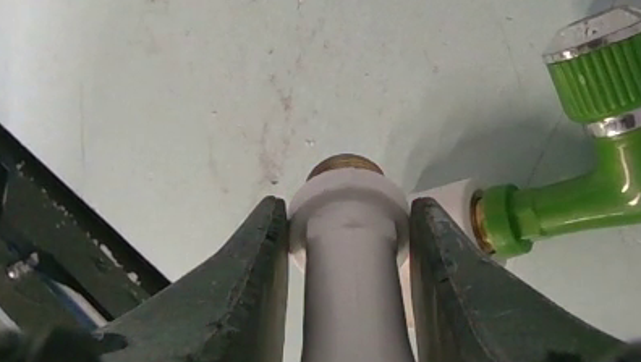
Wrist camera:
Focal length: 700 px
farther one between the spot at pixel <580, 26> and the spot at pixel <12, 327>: The spot at pixel <12, 327>.
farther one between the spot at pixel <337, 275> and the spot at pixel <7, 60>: The spot at pixel <7, 60>.
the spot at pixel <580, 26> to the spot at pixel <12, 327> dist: 47 cm.
